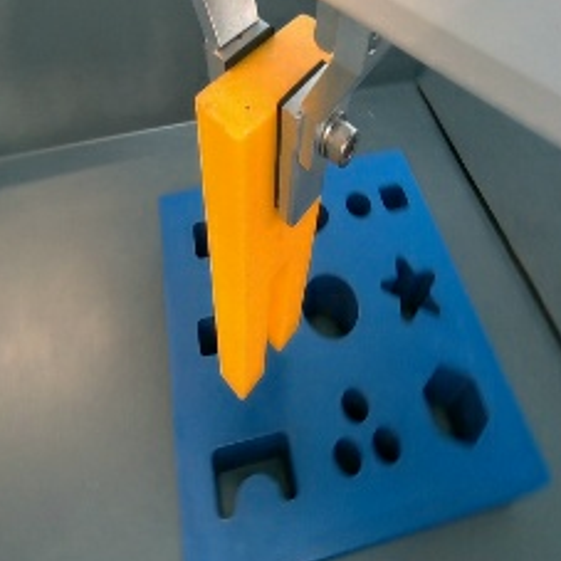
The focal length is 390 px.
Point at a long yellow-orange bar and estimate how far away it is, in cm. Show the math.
Position in the image: (260, 265)
Opposite edges: (248, 394), (260, 48)
Span in pixels = √((260 − 248)² + (394 − 48)²) = 346 px
Physical span ≈ 15.0 cm
Distance = focal length × physical span ÷ span in pixels = 390 × 15.0 ÷ 346 = 16.9 cm
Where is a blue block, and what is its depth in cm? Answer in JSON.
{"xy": [389, 411], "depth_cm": 25.5}
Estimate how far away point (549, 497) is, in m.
0.277
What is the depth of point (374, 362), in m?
0.271
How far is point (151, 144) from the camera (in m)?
0.441
